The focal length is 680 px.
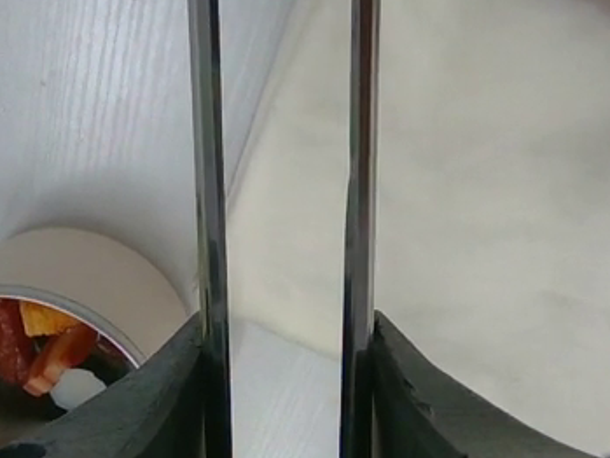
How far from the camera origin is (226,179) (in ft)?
0.997

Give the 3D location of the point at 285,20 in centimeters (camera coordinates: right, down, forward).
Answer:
(-0.8, -8.2, 26.9)

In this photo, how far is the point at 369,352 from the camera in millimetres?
117

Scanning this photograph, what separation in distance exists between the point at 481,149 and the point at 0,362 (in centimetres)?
24.7

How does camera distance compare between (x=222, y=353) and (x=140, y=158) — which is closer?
(x=222, y=353)

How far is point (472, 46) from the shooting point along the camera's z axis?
24.9cm

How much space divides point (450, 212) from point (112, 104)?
150 millimetres

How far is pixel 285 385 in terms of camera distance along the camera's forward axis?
35.5cm

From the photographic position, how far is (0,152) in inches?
12.09

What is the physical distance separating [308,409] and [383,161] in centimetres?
15.2

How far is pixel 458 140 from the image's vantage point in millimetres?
270

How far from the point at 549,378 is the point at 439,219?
9.7cm

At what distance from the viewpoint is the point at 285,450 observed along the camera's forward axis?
14.86 inches

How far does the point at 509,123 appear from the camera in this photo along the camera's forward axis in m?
0.263

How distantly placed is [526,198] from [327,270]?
3.51 inches

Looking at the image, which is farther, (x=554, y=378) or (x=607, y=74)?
(x=554, y=378)

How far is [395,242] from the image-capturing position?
0.295 meters

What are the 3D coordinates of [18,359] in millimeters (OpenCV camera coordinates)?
(-140, 64, 329)

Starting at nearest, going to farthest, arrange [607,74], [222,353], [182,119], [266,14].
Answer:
[222,353], [607,74], [266,14], [182,119]

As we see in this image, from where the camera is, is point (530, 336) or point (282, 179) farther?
point (530, 336)

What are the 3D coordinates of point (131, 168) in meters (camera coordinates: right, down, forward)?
(-0.077, -0.027, 0.305)

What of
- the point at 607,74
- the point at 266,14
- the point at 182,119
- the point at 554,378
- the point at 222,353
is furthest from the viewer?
the point at 554,378

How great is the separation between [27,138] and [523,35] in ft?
0.696
